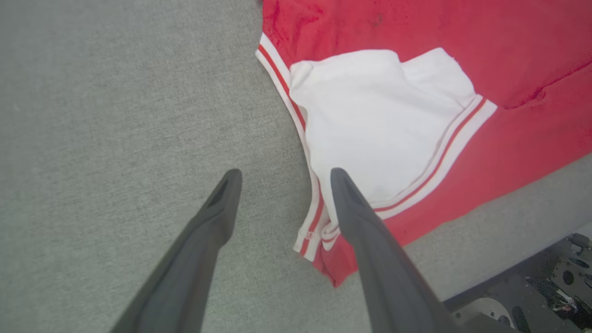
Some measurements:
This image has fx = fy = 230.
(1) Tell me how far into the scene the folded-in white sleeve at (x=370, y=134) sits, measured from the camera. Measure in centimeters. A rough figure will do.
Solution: About 16 cm from the camera.
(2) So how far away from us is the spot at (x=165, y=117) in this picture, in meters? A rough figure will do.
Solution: 0.16 m from the camera.
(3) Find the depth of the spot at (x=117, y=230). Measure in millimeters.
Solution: Approximately 148 mm.
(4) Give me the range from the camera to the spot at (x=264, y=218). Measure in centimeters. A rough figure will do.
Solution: Somewhere near 16 cm.
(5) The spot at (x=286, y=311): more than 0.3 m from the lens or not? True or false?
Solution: false
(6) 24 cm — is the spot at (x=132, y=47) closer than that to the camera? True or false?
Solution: true
